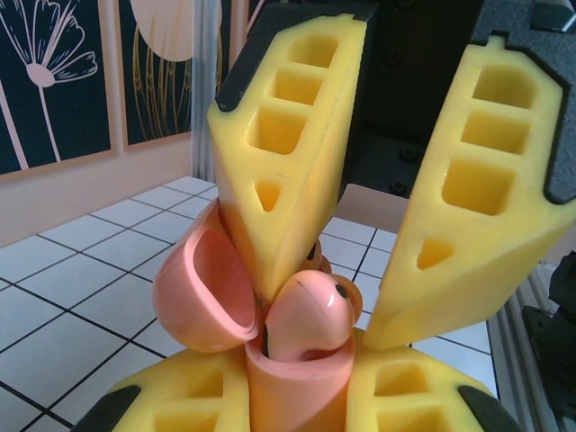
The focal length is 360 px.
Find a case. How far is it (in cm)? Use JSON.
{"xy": [292, 386], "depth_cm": 6.0}
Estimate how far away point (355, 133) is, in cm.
11.9
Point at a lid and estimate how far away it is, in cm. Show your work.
Position in the image: (202, 289)
Opposite edges: (180, 241), (225, 349)
Size in pixels = √((225 - 180)² + (349 - 241)²) = 117 px
Real size ≈ 2.1 cm
Distance = focal length × real size / size in pixels = 360 × 2.1 / 117 = 6.5 cm
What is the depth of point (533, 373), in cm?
43.2
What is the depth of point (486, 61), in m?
0.072
